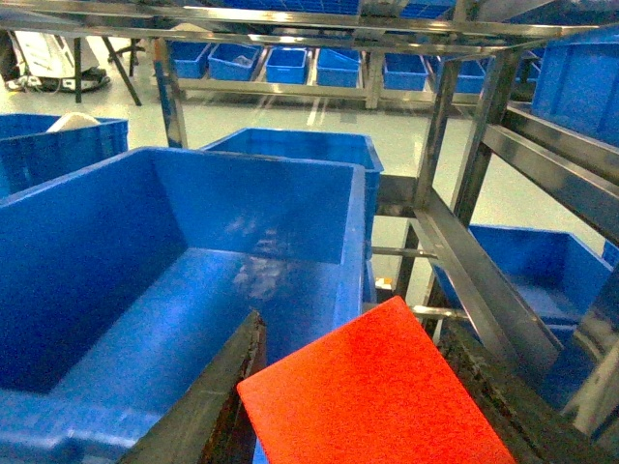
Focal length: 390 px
**How far does the camera sit from the large blue bin near (x=145, y=291) (cm)?**
54.6 centimeters.

**From this vantage point, how far off is point (x=360, y=156) (cm)?**
98.2 centimeters.

**Between point (x=405, y=285) and the magnetic block near (x=373, y=396), which is nearer the lens?**
The magnetic block near (x=373, y=396).

**What is the Euclidean distance between point (x=305, y=304) and point (x=82, y=194) (cm)?**
31.4 centimeters.

**I need to know which is nearer the camera, point (x=82, y=194) or point (x=162, y=436).**
Point (x=162, y=436).

**More than 40 centimeters between the camera and point (x=305, y=304)? Answer yes or no.**
Yes.

**Could you estimate how far point (x=425, y=349) is from the camera (cm)?**
7.2 centimeters.

**Camera distance of point (x=461, y=263) (cm)?**
73.7 centimeters.

